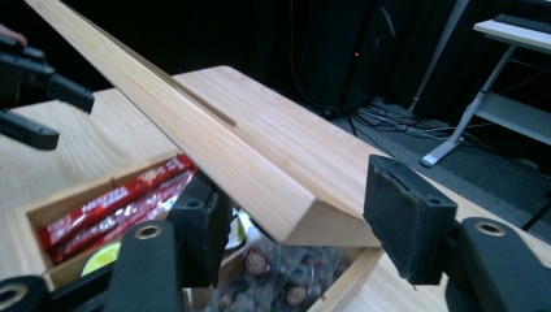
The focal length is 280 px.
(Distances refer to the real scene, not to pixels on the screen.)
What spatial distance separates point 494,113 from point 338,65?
37.31 inches

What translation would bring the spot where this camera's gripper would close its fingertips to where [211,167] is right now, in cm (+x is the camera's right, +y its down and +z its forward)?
(-2.5, -0.4, -3.9)

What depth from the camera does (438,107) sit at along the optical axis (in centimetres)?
200.4

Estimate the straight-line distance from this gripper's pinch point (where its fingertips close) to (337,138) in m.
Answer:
0.421

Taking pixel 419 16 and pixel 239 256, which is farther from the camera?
pixel 419 16

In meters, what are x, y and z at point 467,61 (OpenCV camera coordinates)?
(1.211, -0.594, 1.767)

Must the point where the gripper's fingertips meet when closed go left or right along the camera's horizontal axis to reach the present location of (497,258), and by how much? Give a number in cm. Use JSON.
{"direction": "right", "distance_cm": 3.4}

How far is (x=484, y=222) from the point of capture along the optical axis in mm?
64

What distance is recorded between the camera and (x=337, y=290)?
0.211 metres

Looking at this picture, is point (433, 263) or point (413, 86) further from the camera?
point (413, 86)

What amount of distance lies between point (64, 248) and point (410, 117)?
7.248 ft

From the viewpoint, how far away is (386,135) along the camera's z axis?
1.845 meters

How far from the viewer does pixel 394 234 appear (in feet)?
0.258

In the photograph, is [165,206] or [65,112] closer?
[165,206]

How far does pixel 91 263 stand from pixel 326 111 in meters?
1.779

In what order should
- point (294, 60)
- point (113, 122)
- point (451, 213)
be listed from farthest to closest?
point (294, 60)
point (113, 122)
point (451, 213)

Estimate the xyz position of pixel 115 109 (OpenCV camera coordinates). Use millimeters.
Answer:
(-283, -82, 498)

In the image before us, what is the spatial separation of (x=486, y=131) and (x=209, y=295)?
2222 millimetres

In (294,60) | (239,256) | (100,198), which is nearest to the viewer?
(239,256)

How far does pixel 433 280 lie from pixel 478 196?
1.751m

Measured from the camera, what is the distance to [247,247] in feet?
0.745

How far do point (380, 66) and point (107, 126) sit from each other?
178.9cm

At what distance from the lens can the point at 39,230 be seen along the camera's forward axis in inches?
9.49

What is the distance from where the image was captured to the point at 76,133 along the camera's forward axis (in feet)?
1.427

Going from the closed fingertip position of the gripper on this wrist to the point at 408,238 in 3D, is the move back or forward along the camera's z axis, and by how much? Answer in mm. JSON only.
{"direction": "back", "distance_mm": 40}

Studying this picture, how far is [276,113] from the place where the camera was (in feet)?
1.840

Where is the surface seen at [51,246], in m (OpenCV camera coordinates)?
(-0.185, 0.075, 0.232)
